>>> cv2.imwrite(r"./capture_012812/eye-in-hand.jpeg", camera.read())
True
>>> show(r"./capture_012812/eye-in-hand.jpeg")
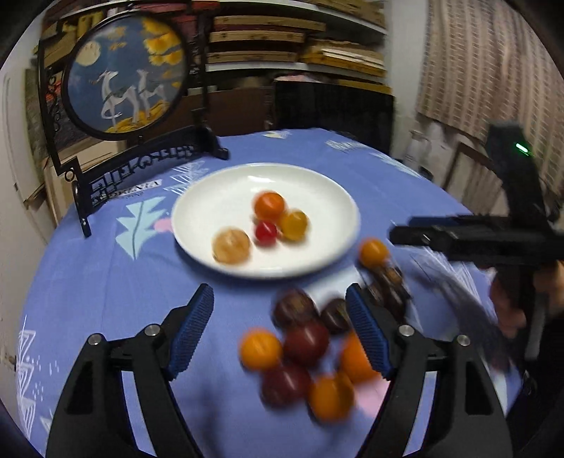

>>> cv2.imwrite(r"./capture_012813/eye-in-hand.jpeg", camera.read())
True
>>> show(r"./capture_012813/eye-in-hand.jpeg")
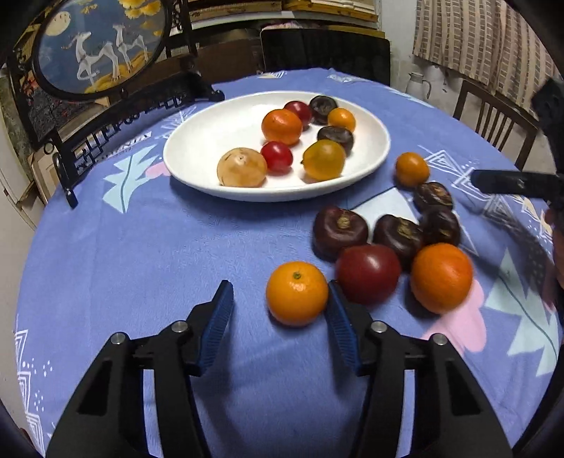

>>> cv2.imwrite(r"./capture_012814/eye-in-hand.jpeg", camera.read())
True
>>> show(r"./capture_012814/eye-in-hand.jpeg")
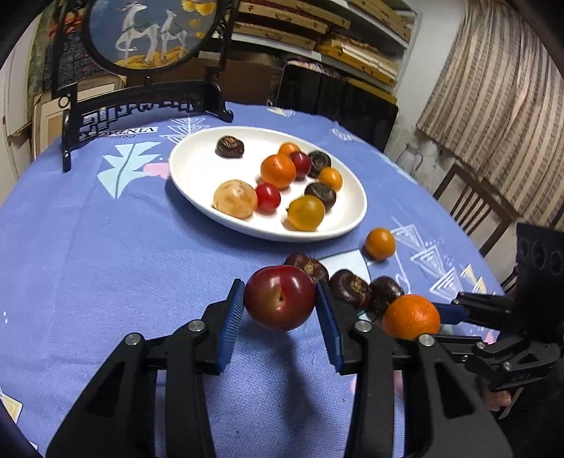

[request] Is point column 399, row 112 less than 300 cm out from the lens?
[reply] yes
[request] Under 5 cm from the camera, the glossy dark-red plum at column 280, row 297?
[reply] no
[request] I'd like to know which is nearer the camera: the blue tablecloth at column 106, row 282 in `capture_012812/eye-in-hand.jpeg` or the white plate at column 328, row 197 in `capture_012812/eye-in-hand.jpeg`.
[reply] the blue tablecloth
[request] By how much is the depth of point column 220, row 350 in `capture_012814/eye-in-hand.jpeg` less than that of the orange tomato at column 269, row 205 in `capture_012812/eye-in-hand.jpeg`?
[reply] 21.3 cm
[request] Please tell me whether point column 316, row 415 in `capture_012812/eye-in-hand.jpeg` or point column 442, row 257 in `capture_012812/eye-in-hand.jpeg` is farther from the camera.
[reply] point column 442, row 257 in `capture_012812/eye-in-hand.jpeg`
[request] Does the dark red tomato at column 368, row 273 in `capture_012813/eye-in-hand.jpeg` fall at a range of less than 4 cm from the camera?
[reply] no
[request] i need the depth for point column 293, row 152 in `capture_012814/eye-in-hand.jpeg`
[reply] ~29.0 cm
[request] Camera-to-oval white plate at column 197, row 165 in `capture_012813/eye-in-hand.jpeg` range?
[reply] ~21.9 cm
